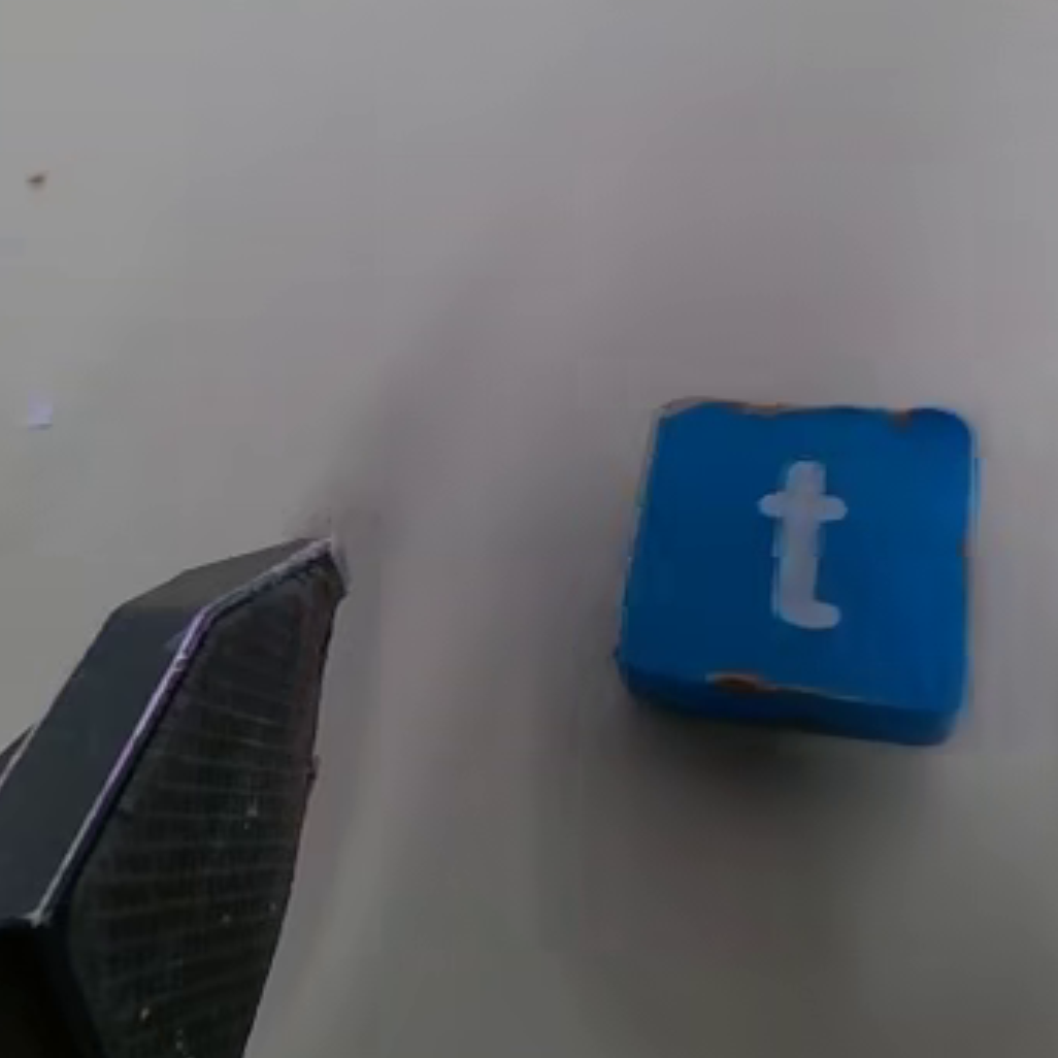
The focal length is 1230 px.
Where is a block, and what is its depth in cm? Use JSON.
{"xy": [802, 546], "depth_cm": 10.7}
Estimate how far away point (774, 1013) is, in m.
0.099
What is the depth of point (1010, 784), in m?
0.107
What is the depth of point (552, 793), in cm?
11.0
